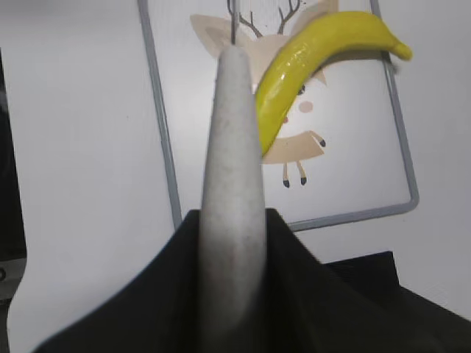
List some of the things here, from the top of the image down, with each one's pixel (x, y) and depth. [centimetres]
yellow banana: [329, 35]; 30.8 cm
white board: [354, 163]; 33.0 cm

